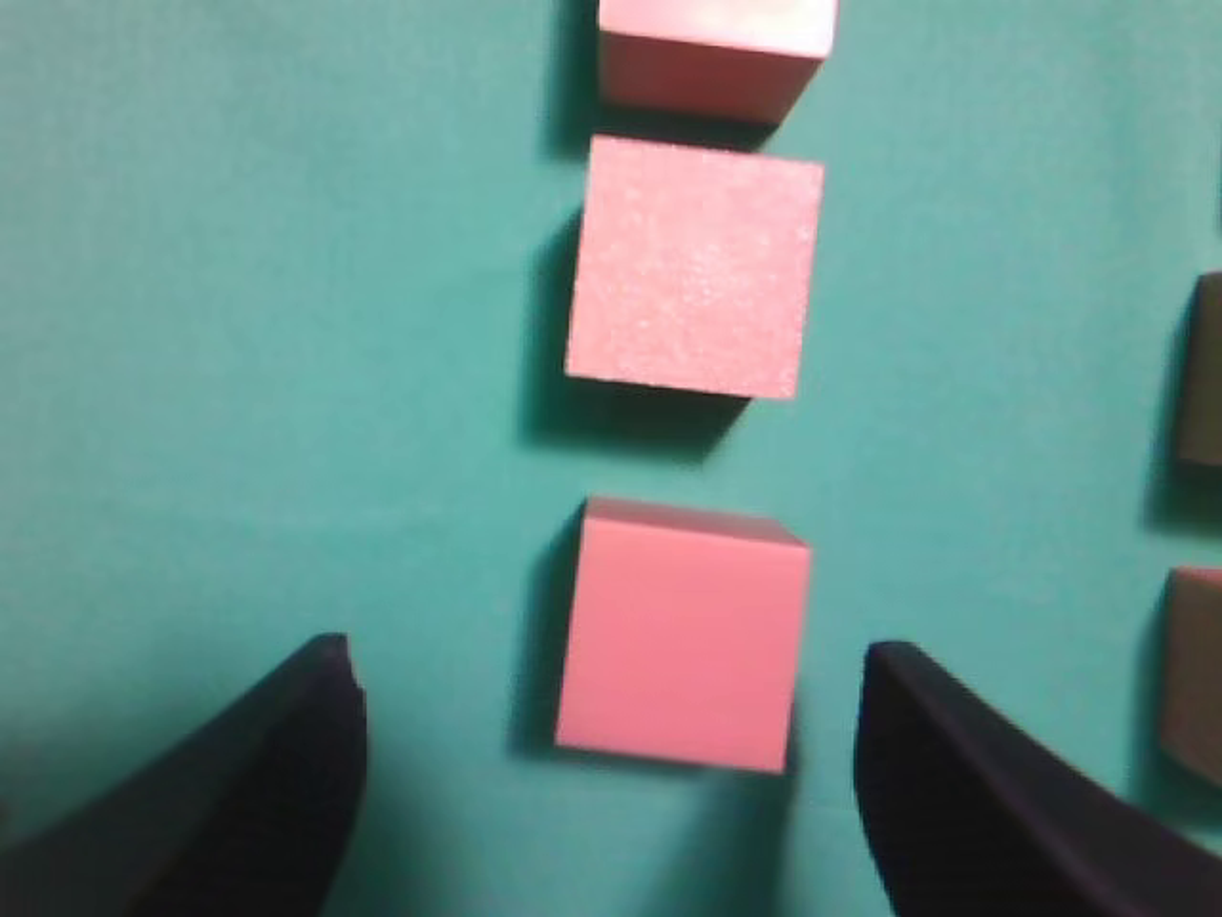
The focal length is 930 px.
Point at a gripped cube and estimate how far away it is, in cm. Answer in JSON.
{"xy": [690, 600], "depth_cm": 11.9}
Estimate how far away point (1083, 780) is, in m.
0.085
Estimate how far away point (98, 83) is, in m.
0.145
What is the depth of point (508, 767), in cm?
14.9
